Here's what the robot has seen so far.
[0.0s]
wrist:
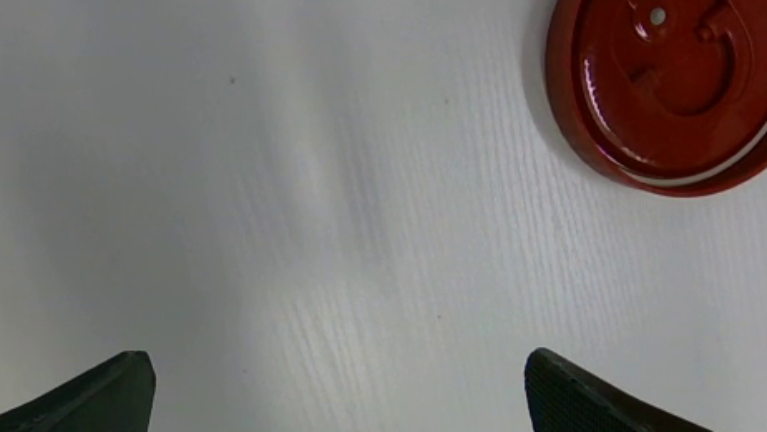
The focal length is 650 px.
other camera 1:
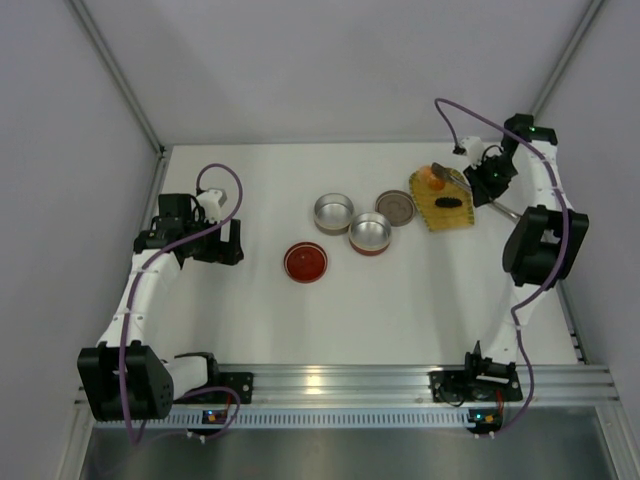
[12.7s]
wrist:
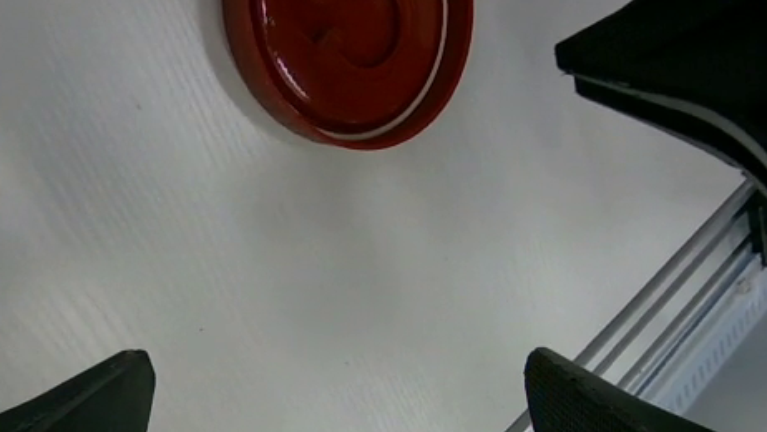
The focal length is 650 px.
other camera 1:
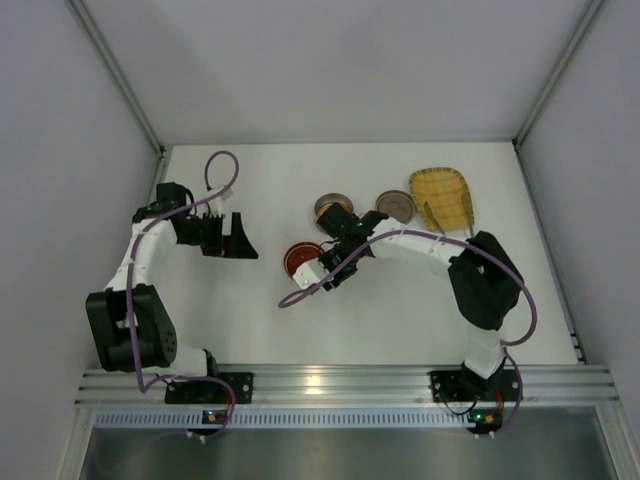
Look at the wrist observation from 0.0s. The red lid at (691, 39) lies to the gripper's right.
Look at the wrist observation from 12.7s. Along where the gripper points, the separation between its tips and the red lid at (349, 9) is 18.2 cm.
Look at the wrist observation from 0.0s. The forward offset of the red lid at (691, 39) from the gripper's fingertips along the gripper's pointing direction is 17.0 cm.
